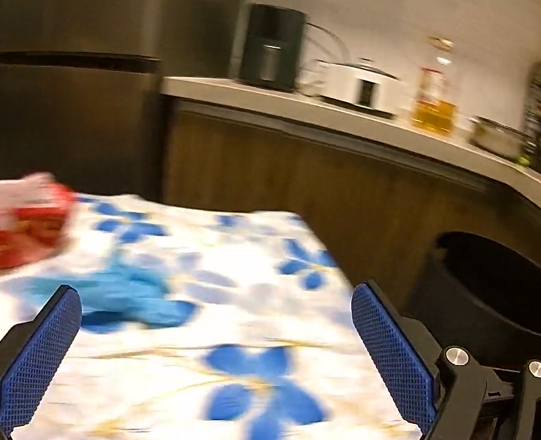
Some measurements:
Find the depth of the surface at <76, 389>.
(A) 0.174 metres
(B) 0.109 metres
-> A
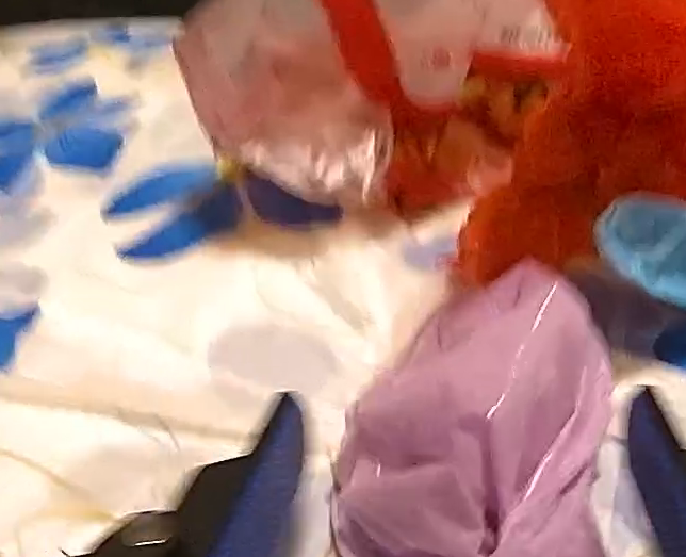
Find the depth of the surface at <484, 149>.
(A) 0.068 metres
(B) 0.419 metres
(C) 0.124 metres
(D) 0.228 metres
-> D
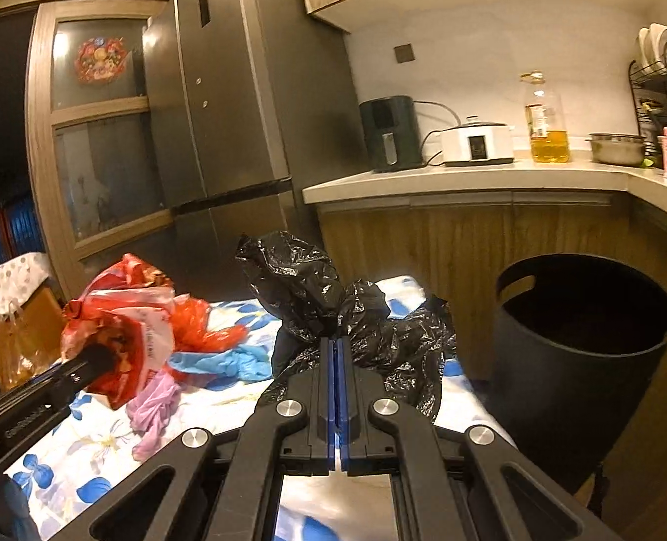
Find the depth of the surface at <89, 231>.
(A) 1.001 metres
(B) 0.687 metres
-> A
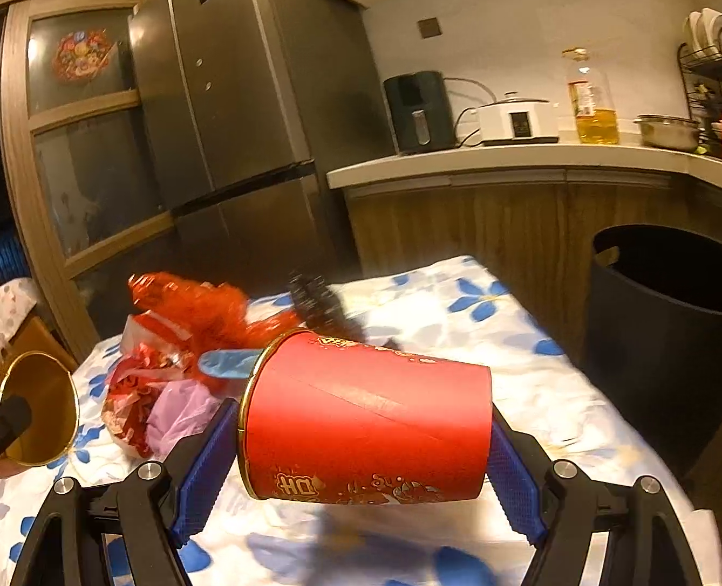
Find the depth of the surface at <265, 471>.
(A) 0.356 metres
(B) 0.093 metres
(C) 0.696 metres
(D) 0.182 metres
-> B
